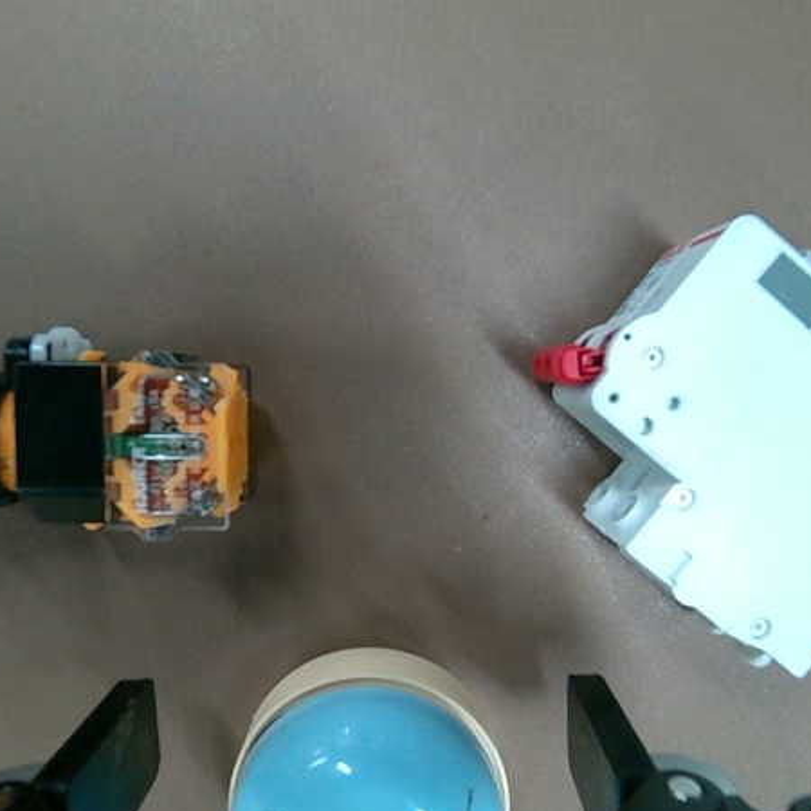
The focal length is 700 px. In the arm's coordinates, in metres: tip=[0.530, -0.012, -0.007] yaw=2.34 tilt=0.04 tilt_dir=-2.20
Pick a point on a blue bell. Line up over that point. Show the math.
Blue bell: at (370, 774)
Spot straight below the gripper: (361, 689)
Error right in the image ≈ 0.004 m
Error up in the image ≈ -0.003 m
Image right, in the arm's axes = (cos(yaw), sin(yaw)) = (cos(2.34), sin(2.34)) = (-0.696, 0.718)
Image up, in the arm's axes = (-sin(yaw), cos(yaw)) = (-0.718, -0.696)
Move = error right × image right + error up × image up = 0.004 × (-0.696, 0.718) + (-0.003) × (-0.718, -0.696) = (-0.001, 0.005) m
Goal = tip + move = (0.530, -0.012) + (-0.001, 0.005) = (0.529, -0.007) m
Length of the move = √((-0.001)² + 0.005²) = 0.005 m
Already lined up (within 0.02 m)? 0.005 < 0.02, so yes
